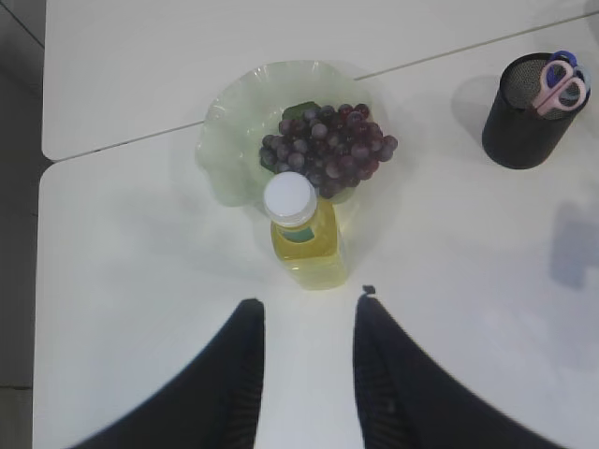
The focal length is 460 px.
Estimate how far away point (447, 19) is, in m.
0.64
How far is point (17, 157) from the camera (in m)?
1.19
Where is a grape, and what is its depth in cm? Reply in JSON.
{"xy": [319, 130], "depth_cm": 51.4}
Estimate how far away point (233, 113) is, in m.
0.60
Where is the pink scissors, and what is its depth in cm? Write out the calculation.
Position in the image: (546, 102)
Opposite edges: (552, 60), (561, 109)
Apparent span = sqrt((561 - 552)**2 + (109 - 60)**2) = 50 px
Physical span ~ 5.0 cm
Depth = focal length * physical span / apparent span = 460 * 5.0 / 50 = 46.0 cm
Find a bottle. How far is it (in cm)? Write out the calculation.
Position in the image: (304, 231)
Opposite edges: (271, 238), (336, 223)
Apparent span = sqrt((336 - 271)**2 + (238 - 223)**2) = 67 px
Physical span ~ 6.0 cm
Depth = focal length * physical span / apparent span = 460 * 6.0 / 67 = 41.2 cm
